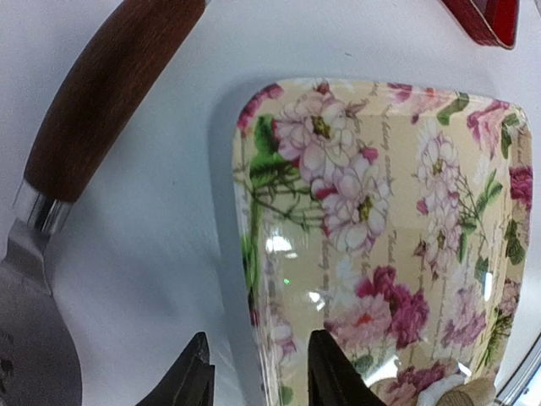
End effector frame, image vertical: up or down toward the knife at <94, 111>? Up
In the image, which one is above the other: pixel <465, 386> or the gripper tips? The gripper tips
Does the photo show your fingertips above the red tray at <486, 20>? No
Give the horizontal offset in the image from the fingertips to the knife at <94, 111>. 4.7 centimetres to the left
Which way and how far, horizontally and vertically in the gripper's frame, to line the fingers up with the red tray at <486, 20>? 14.0 centimetres to the right and 13.6 centimetres up
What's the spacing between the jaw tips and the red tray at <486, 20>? 21.6 centimetres
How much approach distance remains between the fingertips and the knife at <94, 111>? 0.9 centimetres
